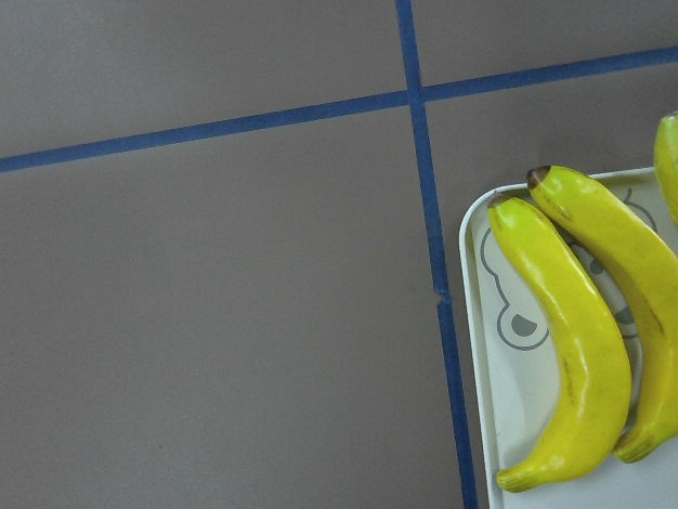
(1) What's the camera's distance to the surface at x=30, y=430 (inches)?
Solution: Approx. 14.6 inches
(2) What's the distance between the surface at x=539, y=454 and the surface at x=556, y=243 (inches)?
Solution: Approx. 5.3 inches
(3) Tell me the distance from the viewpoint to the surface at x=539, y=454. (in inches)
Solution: Approx. 12.5 inches
